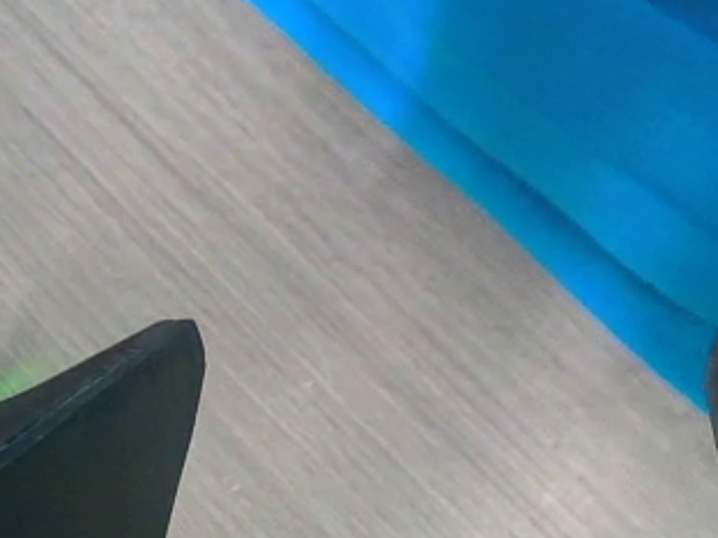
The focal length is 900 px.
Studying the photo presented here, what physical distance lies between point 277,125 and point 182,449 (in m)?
0.082

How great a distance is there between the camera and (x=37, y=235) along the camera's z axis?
0.938 ft

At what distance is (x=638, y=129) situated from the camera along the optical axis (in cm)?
13.7

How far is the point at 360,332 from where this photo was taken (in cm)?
20.9

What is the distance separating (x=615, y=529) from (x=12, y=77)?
20.1 centimetres

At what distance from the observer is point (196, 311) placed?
24.7 cm

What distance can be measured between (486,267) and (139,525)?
0.083m

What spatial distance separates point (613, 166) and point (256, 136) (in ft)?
0.306

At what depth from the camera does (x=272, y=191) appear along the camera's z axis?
0.211 metres

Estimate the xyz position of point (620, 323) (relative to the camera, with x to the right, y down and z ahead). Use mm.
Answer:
(46, 9, 154)

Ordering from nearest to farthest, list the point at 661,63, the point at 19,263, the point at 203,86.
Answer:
1. the point at 661,63
2. the point at 203,86
3. the point at 19,263

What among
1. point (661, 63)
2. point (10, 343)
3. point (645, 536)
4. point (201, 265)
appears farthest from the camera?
point (10, 343)

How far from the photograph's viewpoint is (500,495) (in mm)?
199

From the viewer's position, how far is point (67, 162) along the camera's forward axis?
0.260 metres

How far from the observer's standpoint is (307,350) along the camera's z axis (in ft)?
0.734

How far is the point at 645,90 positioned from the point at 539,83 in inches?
0.69

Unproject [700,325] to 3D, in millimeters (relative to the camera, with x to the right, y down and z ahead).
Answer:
(56, 9, 143)

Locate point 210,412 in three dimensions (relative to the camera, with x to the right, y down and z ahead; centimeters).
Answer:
(-4.1, 4.0, 26.0)

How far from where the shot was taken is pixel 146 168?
23.9cm

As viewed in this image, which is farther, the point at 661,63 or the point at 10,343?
the point at 10,343

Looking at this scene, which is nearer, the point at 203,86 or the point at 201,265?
the point at 203,86

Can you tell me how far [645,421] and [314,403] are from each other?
9.0 centimetres

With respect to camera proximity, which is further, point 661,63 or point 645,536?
point 645,536
